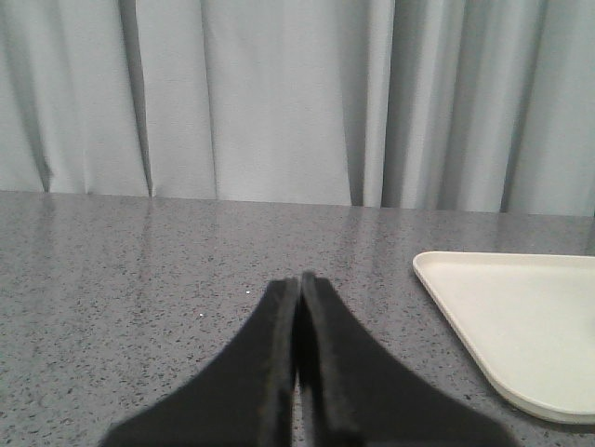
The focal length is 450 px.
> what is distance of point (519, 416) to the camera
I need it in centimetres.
25.1 centimetres
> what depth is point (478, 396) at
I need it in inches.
10.5 inches
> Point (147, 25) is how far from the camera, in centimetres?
56.1 centimetres
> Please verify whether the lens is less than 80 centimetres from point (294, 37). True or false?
true
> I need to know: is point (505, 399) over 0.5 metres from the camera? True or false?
false
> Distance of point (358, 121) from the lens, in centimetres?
63.4 centimetres
